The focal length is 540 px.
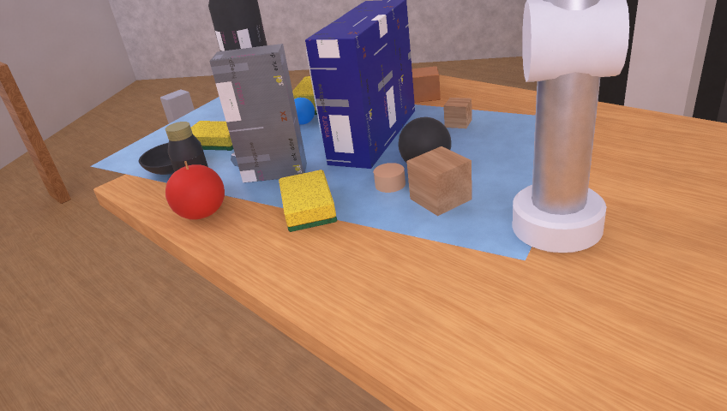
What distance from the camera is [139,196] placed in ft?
2.407

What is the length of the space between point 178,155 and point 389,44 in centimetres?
31.2

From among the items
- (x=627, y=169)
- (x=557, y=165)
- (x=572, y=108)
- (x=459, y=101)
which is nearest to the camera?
(x=572, y=108)

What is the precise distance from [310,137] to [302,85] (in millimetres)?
147

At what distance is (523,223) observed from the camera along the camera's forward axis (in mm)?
529

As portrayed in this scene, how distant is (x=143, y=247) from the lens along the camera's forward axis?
2.197 meters

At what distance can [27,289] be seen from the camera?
2049mm

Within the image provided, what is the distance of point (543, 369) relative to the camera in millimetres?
411

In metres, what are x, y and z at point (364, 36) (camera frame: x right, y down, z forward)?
(0.002, -0.204, 0.654)

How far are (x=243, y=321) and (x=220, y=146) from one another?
105.0 centimetres

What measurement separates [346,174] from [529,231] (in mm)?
270

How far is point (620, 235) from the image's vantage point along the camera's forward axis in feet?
1.758

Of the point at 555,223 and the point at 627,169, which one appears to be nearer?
the point at 555,223

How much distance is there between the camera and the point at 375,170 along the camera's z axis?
669 millimetres

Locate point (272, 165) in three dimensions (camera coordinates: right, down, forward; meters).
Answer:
(-0.120, -0.052, 0.714)

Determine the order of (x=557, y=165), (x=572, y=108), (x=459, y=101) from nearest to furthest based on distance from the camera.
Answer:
(x=572, y=108) → (x=557, y=165) → (x=459, y=101)

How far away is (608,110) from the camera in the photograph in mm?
783

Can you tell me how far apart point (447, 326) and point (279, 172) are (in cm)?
34.9

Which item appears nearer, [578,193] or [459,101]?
[578,193]

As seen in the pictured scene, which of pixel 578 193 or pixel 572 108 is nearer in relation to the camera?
pixel 572 108

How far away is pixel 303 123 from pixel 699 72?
1.468 m

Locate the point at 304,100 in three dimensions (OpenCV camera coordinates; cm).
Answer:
(-9.2, -16.5, 85.4)

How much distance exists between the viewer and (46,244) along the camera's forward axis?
231.4 cm
